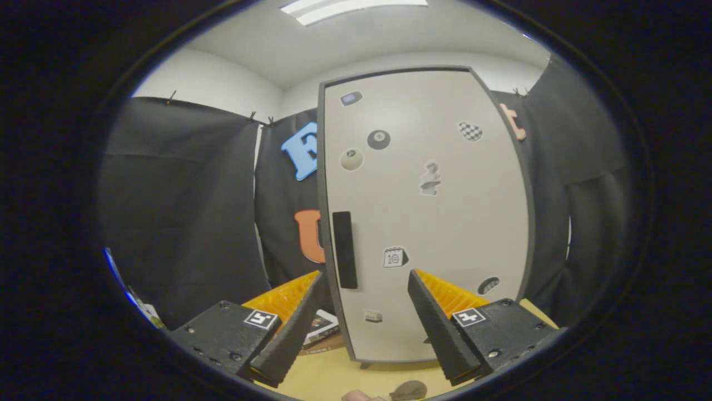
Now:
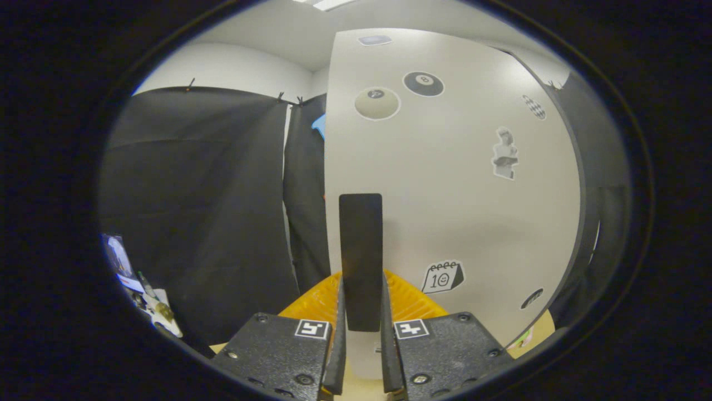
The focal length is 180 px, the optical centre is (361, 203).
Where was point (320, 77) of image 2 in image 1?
[291, 96]
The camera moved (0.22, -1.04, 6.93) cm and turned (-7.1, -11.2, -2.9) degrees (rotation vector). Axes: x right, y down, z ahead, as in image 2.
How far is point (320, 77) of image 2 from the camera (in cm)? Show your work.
In image 1: (291, 96)
Lens distortion: too large to triangulate
Estimated depth: about 140.0 cm
